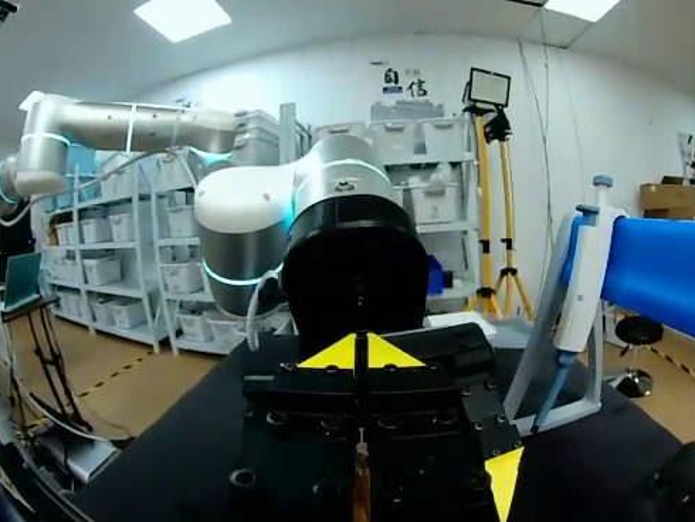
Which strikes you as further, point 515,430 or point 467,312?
point 467,312

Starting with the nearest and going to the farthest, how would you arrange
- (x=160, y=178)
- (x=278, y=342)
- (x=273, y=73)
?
(x=278, y=342)
(x=160, y=178)
(x=273, y=73)

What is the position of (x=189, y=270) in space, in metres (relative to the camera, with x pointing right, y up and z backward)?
(-1.182, -0.093, -2.021)

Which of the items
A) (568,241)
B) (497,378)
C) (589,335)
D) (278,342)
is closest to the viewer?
(568,241)

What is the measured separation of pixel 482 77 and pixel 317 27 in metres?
1.500

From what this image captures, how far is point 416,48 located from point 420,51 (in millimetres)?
46

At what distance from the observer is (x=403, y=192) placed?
1.714 m

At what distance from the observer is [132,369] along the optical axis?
1804 millimetres

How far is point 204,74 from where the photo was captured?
2.301 meters

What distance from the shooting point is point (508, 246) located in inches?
69.38

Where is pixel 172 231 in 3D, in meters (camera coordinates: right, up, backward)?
(-1.382, 0.194, -2.063)

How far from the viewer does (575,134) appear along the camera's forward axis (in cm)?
194.9

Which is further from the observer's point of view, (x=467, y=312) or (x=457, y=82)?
(x=457, y=82)

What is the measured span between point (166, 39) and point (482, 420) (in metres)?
2.903

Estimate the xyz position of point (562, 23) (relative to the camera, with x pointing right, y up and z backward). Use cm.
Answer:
(184.9, 199.6, -143.5)

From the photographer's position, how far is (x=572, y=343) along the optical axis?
18.0 cm

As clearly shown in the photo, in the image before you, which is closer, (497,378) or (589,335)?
(589,335)

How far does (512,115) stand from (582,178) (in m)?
0.879

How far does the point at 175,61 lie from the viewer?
6.663 feet

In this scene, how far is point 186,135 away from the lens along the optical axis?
0.510m

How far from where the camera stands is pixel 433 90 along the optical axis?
2.079m

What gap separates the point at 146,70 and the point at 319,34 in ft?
5.852

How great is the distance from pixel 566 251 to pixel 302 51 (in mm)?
2733
